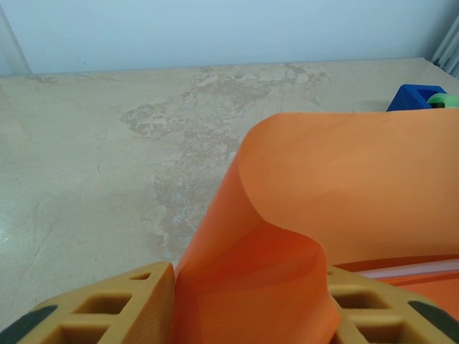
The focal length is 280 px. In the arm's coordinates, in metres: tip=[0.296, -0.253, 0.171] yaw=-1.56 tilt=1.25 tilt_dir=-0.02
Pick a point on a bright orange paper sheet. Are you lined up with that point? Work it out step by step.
Bright orange paper sheet: at (361, 184)
Going straight down, the gripper lands at: (229, 272)
Offset right in the picture ≈ 0.036 m
Offset up in the picture ≈ 0.014 m
Picture right, in the arm's axes = (cos(yaw), sin(yaw)) = (cos(-1.56), sin(-1.56)) = (0.011, -1.000)
Picture up, in the arm's axes = (-sin(yaw), cos(yaw)) = (1.000, 0.011)
Move = offset right × picture right + offset up × picture up = 0.036 × (0.011, -1.000) + 0.014 × (1.000, 0.011) = (0.014, -0.036) m
New position = tip + move = (0.296, -0.253) + (0.014, -0.036) = (0.310, -0.289) m
Distance to move = √(0.014² + (-0.036)²) = 0.039 m
Lined up (within 0.02 m)? 0.039 ≥ 0.02, so no
